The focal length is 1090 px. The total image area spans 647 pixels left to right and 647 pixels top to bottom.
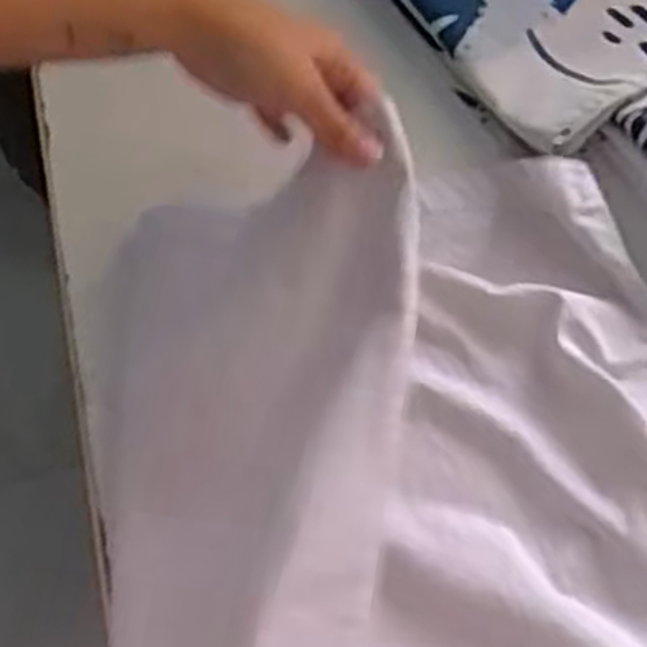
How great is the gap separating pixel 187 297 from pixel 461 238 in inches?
5.98

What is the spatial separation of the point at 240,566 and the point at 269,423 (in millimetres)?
65

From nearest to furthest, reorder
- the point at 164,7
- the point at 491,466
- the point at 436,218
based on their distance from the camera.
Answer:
the point at 164,7 < the point at 491,466 < the point at 436,218

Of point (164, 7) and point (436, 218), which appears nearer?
point (164, 7)

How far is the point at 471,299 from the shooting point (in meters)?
0.580

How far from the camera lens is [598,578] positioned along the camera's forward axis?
0.518m

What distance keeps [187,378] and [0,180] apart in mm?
912

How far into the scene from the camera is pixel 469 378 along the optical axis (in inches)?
22.44

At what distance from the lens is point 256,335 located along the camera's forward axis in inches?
21.36

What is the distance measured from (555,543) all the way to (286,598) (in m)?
0.151

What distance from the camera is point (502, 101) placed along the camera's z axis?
0.613 meters

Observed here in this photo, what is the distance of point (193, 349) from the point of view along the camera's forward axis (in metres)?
0.560

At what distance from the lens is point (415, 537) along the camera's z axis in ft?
1.712

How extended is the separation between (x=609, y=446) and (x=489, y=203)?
0.512 ft

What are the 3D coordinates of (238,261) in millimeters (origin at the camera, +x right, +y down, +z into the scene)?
(-43, -33, 575)

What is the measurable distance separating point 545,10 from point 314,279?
0.802 feet

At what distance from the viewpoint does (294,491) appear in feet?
1.511

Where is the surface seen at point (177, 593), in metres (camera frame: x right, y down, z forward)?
(-0.061, 0.115, 0.506)

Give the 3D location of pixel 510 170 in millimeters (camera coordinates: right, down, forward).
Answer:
(106, -86, 603)

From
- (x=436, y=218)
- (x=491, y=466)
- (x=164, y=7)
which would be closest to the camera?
(x=164, y=7)

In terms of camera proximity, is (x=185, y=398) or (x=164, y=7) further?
(x=185, y=398)

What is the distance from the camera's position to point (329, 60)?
506 millimetres
